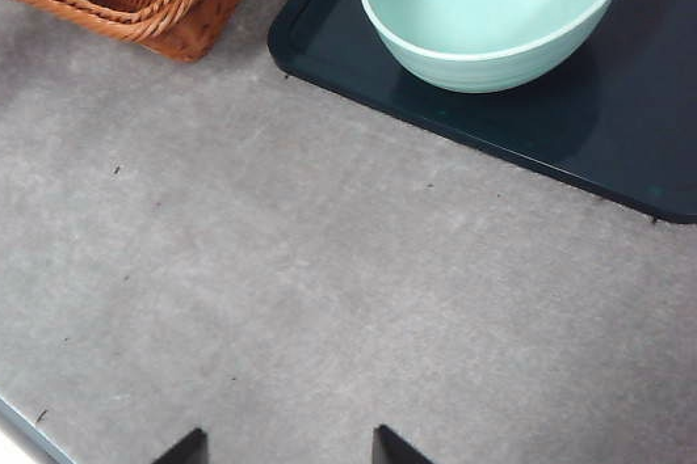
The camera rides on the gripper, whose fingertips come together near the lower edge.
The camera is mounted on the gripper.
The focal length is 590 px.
Query: In this wrist-cam shot, is the dark tray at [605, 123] right of the fingers? (Y/N)
Result: Y
Query: Suppose you drive the end effector forward by 10 inches. Would you still come up short of the dark tray? (Y/N)
Result: N
Query: Can you tell me the distance from the gripper's fingers to the teal bowl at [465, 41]? A rough figure will do. Answer in a sentence.
Result: The gap from the gripper tips to the teal bowl is around 11 inches.
